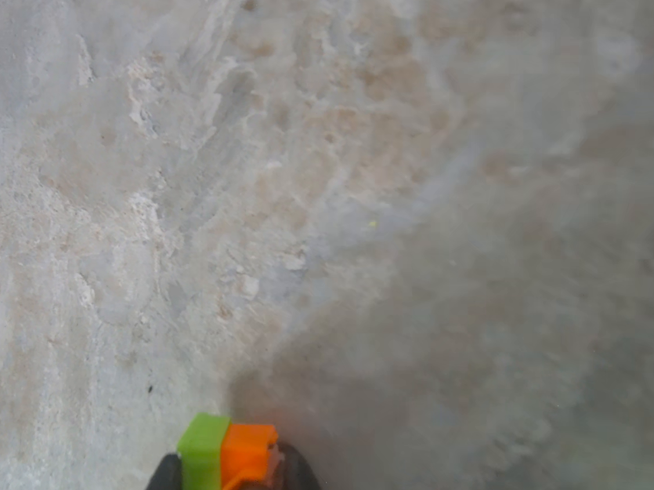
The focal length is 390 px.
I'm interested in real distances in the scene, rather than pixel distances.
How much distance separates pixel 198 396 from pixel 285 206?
0.211 feet

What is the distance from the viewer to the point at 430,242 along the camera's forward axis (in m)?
0.110

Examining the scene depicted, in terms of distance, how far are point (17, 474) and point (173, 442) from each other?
8.5 centimetres

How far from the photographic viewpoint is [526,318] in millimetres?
103

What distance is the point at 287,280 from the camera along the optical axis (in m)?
0.118

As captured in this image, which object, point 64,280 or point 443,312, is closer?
point 443,312

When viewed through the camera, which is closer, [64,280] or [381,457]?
[381,457]

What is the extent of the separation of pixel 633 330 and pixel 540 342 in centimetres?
1.6

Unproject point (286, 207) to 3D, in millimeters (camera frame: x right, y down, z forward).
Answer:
(-14, -11, 121)

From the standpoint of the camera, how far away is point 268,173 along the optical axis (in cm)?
12.4

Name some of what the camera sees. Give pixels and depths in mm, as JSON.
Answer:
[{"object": "chunky orange-green truck", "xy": [241, 485], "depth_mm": 85}]

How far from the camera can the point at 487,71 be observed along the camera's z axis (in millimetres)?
111

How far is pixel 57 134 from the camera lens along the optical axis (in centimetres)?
15.2

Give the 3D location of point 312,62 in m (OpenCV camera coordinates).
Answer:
(-0.006, -0.053, 0.124)

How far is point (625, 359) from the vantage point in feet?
0.323

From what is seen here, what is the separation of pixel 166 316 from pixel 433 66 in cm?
10.8

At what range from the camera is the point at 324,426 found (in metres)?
0.111
